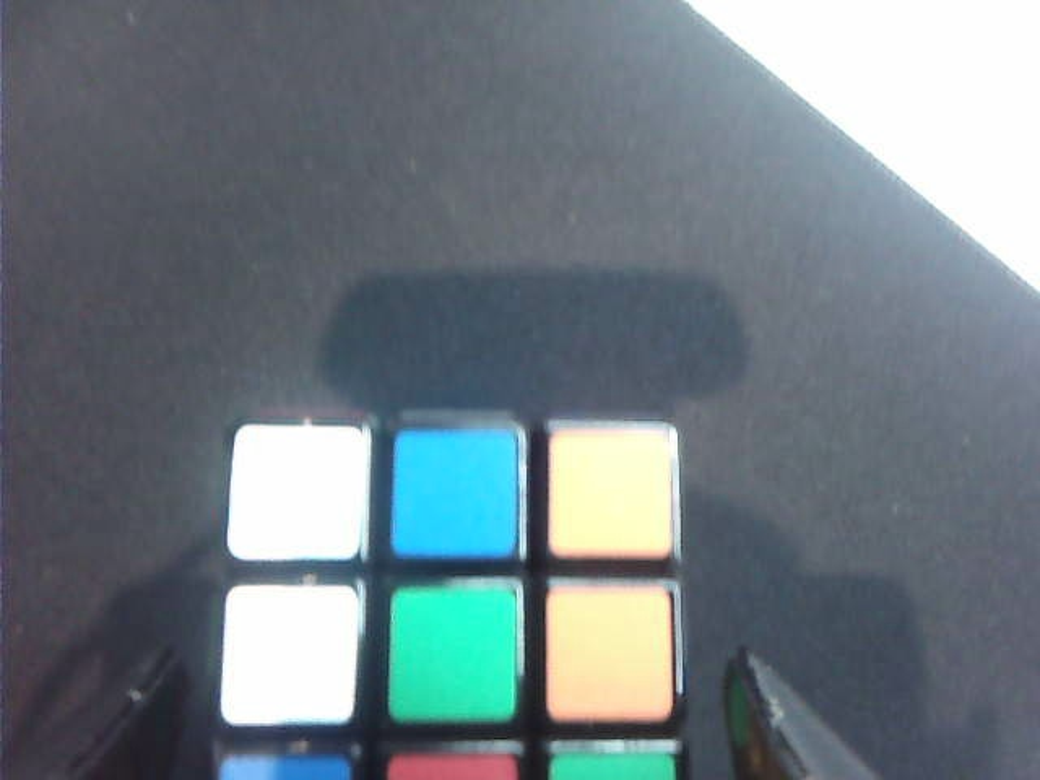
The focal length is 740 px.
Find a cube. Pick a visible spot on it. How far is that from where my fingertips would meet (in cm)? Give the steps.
Where the fingertips would meet: at (460, 675), depth ≈ 9.6 cm
Cube: at (455, 587), depth ≈ 8.9 cm
Ahead = object depth − fingertip depth = 8.9 − 9.6 = -0.7 cm
Right of the fingertips ≈ 0.0 cm
Down from the fingertips ≈ -1.3 cm
Straight-line distance = √(ahead² + right² + down²) = √((-0.7)² + 0.0² + (-1.3)²) = 1.5 cm
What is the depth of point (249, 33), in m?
0.155
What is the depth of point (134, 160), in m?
0.151
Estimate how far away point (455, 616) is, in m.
0.089
